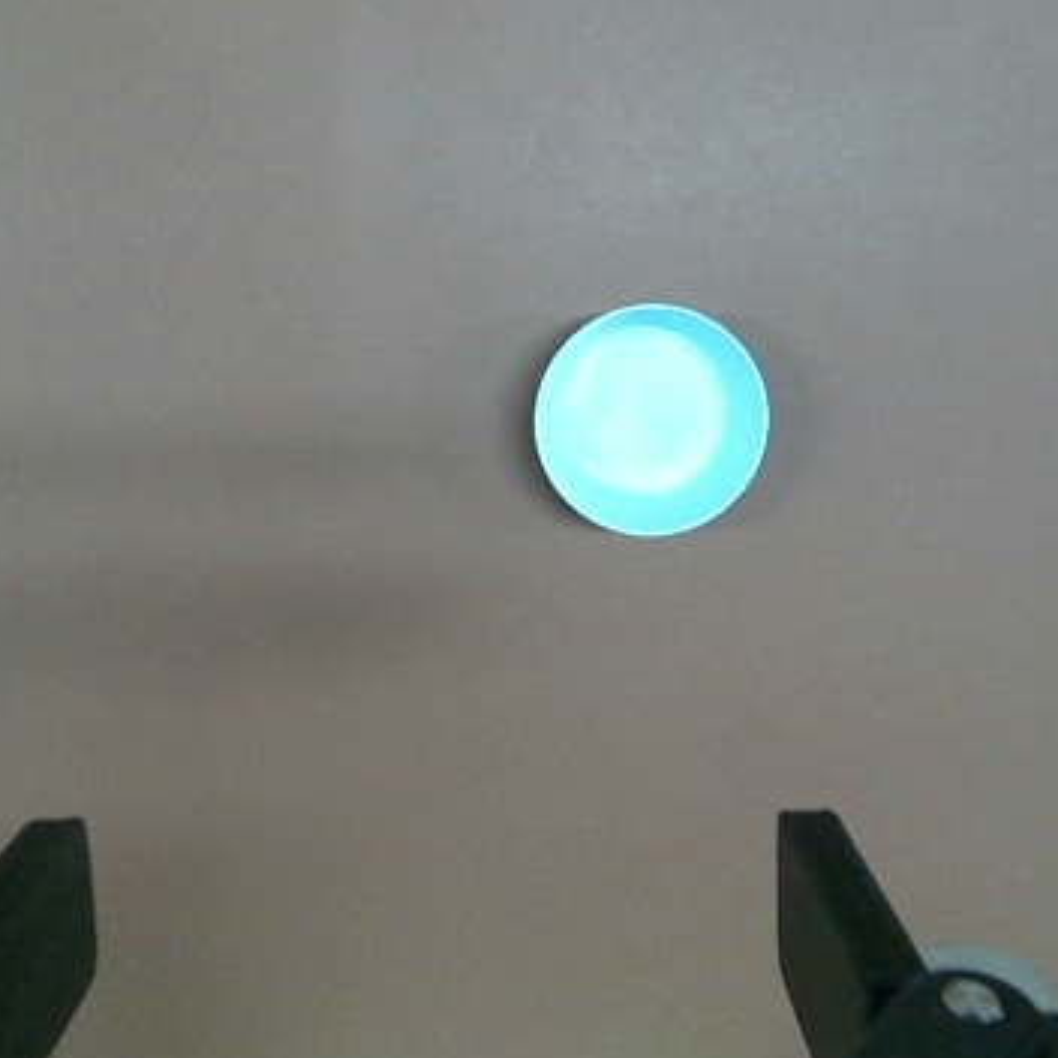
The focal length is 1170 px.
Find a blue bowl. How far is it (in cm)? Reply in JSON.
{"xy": [647, 419], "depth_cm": 63.5}
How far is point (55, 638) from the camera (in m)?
0.656
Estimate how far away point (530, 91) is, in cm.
61.9
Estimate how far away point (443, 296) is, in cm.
63.3
